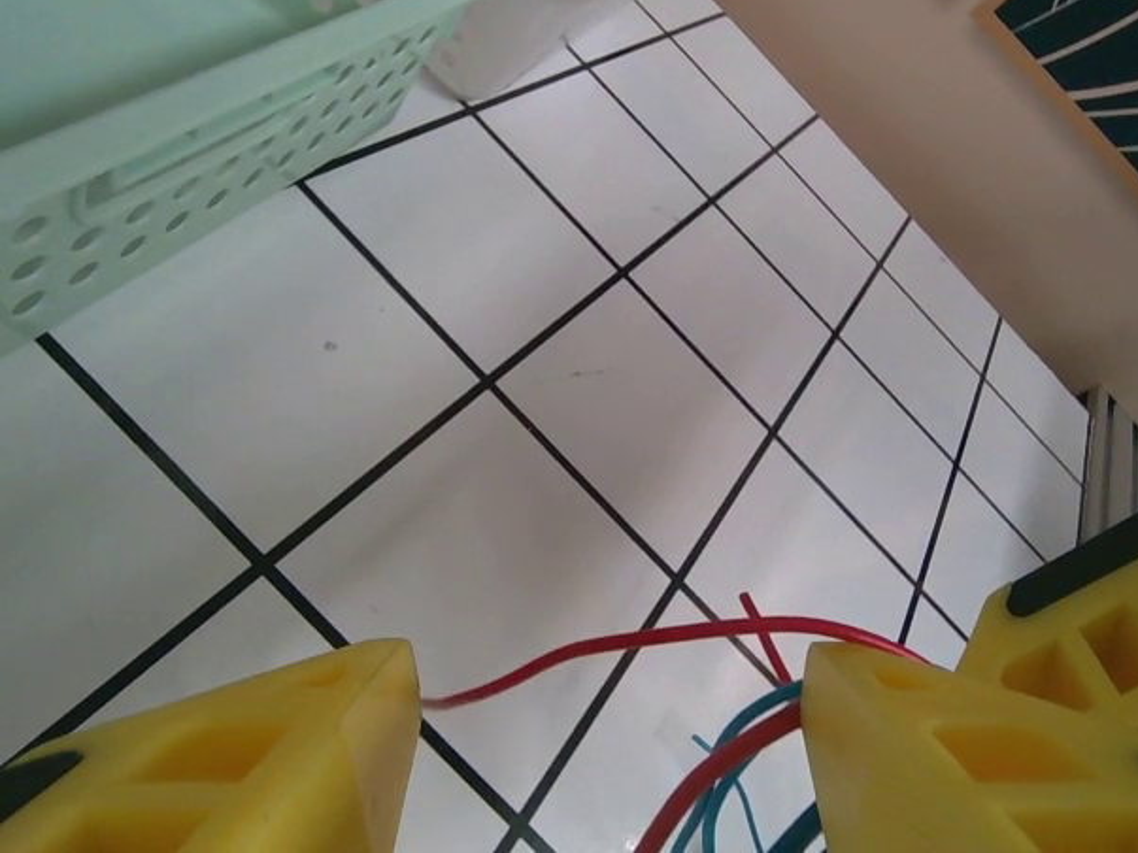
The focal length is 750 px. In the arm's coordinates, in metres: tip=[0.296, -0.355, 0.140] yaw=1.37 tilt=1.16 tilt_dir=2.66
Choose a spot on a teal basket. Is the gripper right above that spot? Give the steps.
Teal basket: pixel (116, 125)
Spot straight below the gripper: (334, 796)
Error right in the image ≈ -0.088 m
Error up in the image ≈ 0.101 m
Image right, in the arm's axes = (cos(yaw), sin(yaw)) = (cos(1.37), sin(1.37)) = (0.199, 0.980)
Image up, in the arm's axes = (-sin(yaw), cos(yaw)) = (-0.980, 0.199)
Move = error right × image right + error up × image up = -0.088 × (0.199, 0.980) + 0.101 × (-0.980, 0.199) = (-0.116, -0.066) m
Goal = tip + move = (0.296, -0.355) + (-0.116, -0.066) = (0.180, -0.421) m
Distance to move = √((-0.116)² + (-0.066)²) = 0.133 m
Lined up (within 0.02 m)? 0.133 ≥ 0.02, so no
